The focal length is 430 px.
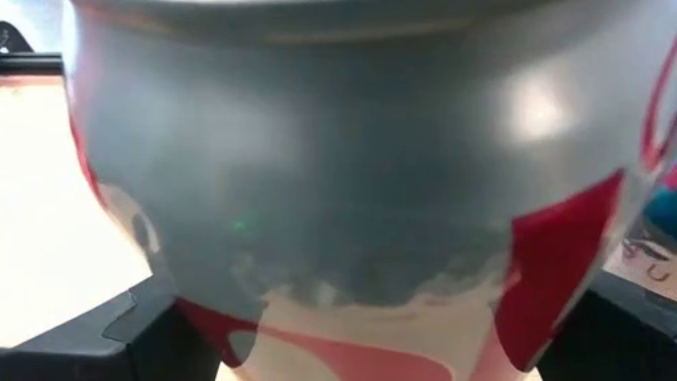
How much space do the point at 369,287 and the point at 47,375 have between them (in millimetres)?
36

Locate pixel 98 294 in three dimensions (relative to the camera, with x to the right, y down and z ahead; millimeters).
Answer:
(-92, 40, 167)

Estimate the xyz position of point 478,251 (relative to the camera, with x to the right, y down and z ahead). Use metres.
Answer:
(0.017, 0.007, 0.052)

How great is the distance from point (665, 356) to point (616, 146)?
3.1cm

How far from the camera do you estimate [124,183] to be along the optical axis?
5.8cm

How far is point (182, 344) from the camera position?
0.074m

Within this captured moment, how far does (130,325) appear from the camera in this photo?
63 mm

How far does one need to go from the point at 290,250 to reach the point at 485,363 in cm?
3.8

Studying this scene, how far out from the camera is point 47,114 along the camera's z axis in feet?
1.587

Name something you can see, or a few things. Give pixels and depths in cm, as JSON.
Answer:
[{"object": "silver can", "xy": [356, 175], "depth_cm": 5.0}]

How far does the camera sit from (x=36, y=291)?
169 millimetres

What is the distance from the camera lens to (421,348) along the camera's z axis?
0.203 ft

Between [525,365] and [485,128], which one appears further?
[525,365]

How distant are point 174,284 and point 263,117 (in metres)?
0.030

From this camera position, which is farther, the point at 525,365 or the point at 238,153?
the point at 525,365

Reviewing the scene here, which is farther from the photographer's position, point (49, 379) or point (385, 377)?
point (385, 377)

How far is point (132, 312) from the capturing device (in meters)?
0.067

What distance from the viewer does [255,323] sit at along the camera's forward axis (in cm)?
6.1
